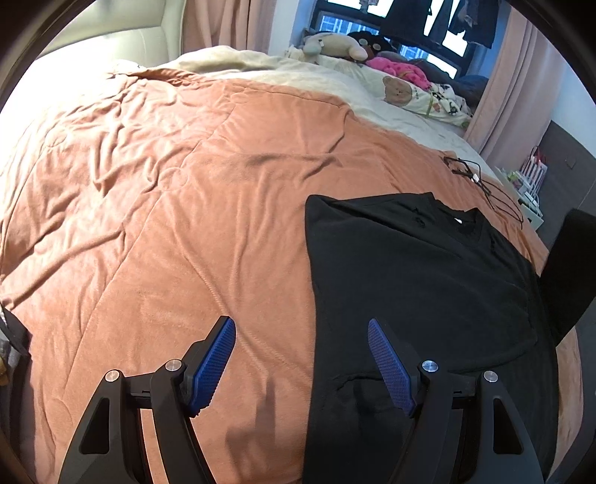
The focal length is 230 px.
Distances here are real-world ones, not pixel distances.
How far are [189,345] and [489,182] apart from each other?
3.276 ft

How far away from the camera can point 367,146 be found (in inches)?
18.96

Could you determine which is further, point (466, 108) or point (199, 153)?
point (466, 108)

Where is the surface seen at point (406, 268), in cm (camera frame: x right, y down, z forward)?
(14.4, 1.5, 28.1)

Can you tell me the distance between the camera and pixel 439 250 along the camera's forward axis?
31.4 cm

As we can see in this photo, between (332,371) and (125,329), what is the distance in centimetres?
21.1

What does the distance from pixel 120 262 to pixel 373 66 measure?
152.1 cm

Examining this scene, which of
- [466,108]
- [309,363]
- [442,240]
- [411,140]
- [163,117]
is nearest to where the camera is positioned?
[309,363]

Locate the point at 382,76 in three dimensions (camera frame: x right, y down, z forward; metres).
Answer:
(0.472, -1.024, 0.928)

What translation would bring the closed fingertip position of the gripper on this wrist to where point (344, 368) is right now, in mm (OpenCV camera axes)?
(41, 66, 56)

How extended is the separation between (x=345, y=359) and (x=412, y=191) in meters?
0.353

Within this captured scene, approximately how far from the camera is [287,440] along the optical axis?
0.150m

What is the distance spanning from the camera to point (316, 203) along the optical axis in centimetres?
31.4

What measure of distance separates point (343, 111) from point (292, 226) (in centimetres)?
45.3

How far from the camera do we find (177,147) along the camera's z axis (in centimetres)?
33.1

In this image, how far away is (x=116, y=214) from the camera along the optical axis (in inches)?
10.00

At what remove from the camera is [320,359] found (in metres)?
0.195

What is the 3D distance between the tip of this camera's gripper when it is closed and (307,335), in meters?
0.099

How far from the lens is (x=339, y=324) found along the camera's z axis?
219 mm

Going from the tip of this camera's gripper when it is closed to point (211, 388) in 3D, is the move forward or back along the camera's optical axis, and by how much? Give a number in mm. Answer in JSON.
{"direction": "back", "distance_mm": 56}

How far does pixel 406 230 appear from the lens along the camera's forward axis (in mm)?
322

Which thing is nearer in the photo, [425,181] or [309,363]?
[309,363]

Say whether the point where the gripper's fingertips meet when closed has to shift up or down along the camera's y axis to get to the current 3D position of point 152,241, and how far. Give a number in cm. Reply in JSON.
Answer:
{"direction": "up", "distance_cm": 5.5}

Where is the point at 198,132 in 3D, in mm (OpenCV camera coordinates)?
(-214, -263, 396)

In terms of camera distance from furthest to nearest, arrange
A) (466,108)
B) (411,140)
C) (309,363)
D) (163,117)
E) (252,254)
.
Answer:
(466,108) → (411,140) → (163,117) → (252,254) → (309,363)

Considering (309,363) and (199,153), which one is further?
(199,153)

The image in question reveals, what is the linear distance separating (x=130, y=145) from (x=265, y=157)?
27.4 cm
